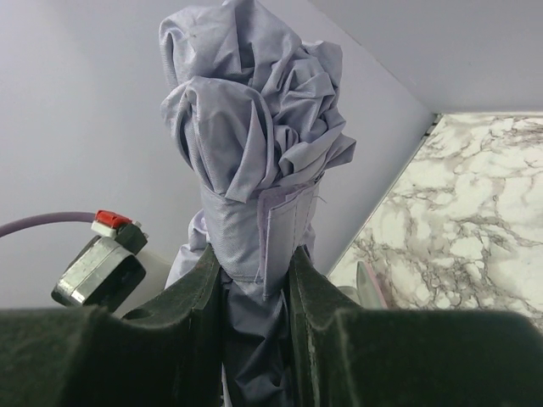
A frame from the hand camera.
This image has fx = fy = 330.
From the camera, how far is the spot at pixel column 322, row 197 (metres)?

About 0.811 metres.

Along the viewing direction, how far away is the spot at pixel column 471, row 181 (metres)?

It's 0.600 metres away.

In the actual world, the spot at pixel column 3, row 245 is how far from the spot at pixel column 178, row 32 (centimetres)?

Estimated: 76.1 centimetres.

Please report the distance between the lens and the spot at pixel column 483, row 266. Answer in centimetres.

That's 50.0 centimetres.

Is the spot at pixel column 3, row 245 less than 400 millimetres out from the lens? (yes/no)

No.

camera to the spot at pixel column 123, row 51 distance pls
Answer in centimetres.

About 62.1 centimetres from the camera.

